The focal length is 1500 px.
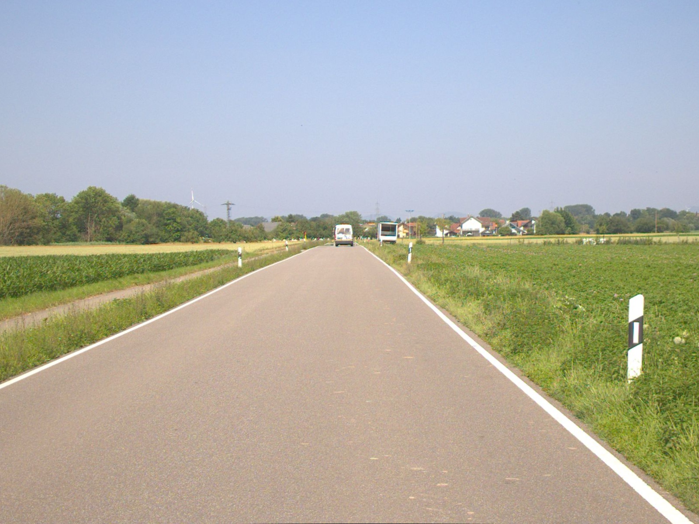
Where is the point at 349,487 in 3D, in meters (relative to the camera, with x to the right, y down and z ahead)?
(0.00, 1.34, 8.98)

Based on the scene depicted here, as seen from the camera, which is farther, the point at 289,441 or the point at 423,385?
the point at 423,385

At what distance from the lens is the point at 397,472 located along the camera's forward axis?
959 cm

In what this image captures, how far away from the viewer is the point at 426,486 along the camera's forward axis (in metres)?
9.02

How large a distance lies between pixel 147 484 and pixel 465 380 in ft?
23.0

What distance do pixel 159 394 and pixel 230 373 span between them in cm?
197

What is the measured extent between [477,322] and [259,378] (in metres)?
9.92

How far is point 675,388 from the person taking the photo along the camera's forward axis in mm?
11197

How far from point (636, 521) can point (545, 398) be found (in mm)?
5983

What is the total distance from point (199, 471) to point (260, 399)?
4.21 m

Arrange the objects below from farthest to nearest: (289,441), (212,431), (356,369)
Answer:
(356,369), (212,431), (289,441)

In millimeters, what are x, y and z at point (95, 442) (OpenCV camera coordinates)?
(-1910, 1351, 11266)

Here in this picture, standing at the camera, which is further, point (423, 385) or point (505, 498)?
point (423, 385)

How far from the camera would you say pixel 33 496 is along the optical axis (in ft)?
29.0

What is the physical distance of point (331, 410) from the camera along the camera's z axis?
12.9 meters

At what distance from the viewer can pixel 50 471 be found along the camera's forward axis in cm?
1006

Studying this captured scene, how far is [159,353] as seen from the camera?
2001 centimetres

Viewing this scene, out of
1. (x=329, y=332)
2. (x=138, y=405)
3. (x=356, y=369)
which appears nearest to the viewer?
(x=138, y=405)

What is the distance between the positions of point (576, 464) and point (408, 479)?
1.37 meters

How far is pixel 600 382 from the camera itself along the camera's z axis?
1367 cm

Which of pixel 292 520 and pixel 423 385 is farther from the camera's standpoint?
pixel 423 385

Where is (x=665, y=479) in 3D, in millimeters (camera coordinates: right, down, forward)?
(2001, 1369, 9474)

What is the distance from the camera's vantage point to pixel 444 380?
619 inches
